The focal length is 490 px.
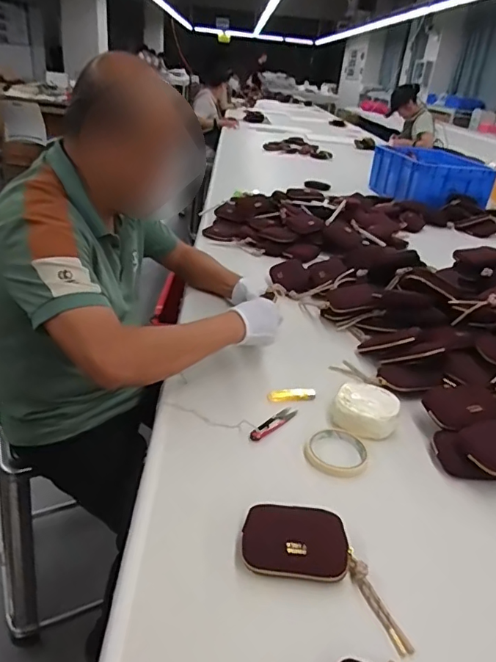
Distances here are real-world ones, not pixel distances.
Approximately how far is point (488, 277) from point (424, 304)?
0.222 m

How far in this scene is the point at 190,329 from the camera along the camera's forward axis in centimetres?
76.4

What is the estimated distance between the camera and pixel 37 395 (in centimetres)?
95.0

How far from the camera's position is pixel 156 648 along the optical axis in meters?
0.453

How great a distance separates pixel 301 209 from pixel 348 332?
674 mm

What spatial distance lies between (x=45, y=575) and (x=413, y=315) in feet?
4.247

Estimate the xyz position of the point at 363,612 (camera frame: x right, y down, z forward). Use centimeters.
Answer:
(11.6, 28.3, 49.6)

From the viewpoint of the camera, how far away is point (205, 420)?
74.8cm

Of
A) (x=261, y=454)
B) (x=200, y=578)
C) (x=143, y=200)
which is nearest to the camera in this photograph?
(x=200, y=578)

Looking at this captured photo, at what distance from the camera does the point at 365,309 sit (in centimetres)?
104.7

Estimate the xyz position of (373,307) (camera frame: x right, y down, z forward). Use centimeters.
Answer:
(26.4, -4.9, 104.0)

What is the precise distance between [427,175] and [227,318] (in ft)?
5.332

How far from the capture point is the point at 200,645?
18.10 inches

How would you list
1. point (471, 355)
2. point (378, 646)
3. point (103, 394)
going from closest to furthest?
point (378, 646) → point (471, 355) → point (103, 394)

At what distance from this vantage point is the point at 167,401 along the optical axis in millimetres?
786

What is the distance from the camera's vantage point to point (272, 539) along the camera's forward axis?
546 millimetres

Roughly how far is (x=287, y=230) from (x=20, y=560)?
3.727ft

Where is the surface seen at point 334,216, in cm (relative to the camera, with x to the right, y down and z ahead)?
(27.4, -36.2, 155.2)

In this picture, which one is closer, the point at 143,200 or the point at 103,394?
the point at 103,394

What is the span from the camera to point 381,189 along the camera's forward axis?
7.953 feet

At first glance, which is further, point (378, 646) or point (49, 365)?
point (49, 365)

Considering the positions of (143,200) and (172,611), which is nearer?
(172,611)

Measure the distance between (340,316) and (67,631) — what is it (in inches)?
40.64
